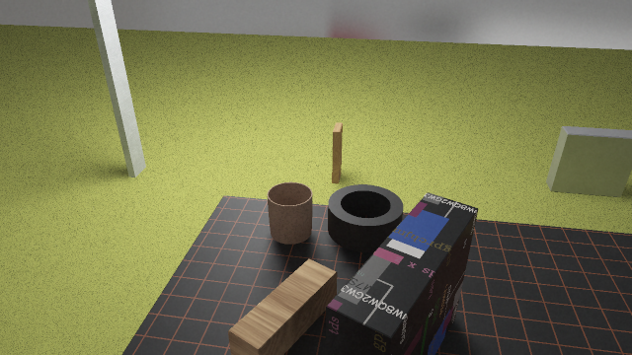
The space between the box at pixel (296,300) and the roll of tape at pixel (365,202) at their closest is 3.7 in.
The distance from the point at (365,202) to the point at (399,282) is 14.2 in.
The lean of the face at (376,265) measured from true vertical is 90°.
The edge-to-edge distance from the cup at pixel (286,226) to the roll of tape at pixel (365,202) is 0.9 in.
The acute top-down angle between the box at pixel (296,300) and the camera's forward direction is 36°.
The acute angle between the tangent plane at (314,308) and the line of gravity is 0°.
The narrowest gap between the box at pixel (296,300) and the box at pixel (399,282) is 3.2 in.
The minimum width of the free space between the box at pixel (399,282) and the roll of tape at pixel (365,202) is 4.0 in.
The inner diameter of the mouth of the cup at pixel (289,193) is 2.5 in.
